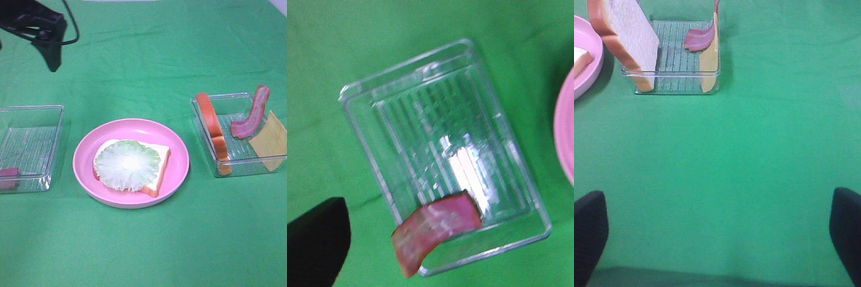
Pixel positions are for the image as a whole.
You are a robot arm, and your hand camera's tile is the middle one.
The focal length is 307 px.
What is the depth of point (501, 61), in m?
0.315
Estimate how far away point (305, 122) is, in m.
0.335
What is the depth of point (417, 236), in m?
0.309
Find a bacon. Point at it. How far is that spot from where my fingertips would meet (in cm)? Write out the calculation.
Where the fingertips would meet: pixel (470, 217), depth ≈ 12.1 cm
Bacon: pixel (436, 228), depth ≈ 32.9 cm
Ahead = object depth - fingertip depth = 32.9 - 12.1 = 20.8 cm
Right of the fingertips ≈ -3.7 cm
Down from the fingertips ≈ 6.6 cm
Distance = √(ahead² + right² + down²) = √(20.8² + (-3.7)² + 6.6²) = 22.1 cm
